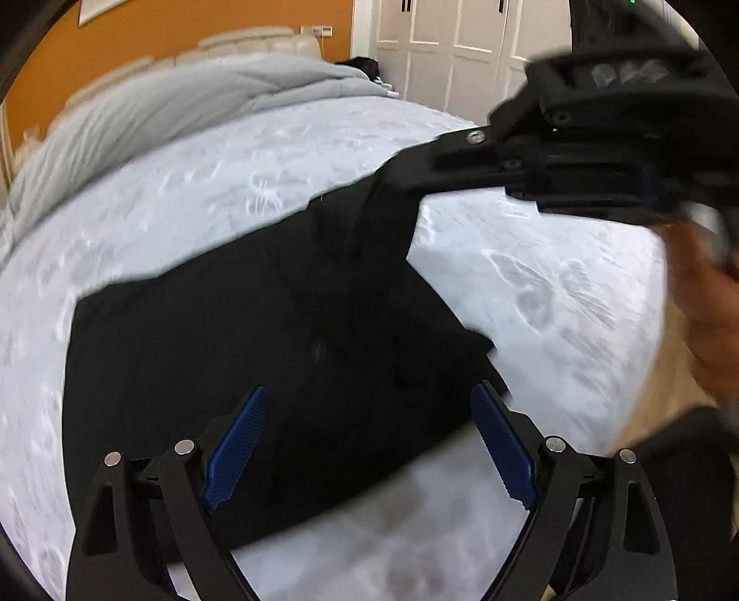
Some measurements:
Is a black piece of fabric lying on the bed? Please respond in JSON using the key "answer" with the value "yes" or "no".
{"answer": "yes"}
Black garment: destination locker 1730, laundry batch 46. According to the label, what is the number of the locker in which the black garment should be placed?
Locker 1730
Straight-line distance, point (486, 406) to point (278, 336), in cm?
distance from point (486, 406) to point (278, 336) is roughly 14 centimetres
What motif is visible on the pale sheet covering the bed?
Butterflies
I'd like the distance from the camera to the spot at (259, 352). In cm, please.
The distance between the camera and the spot at (259, 352) comes out to 18 centimetres.
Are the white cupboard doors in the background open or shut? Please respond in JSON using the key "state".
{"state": "shut"}
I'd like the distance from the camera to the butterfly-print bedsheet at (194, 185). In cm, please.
In camera coordinates, the butterfly-print bedsheet at (194, 185) has a depth of 37 centimetres.
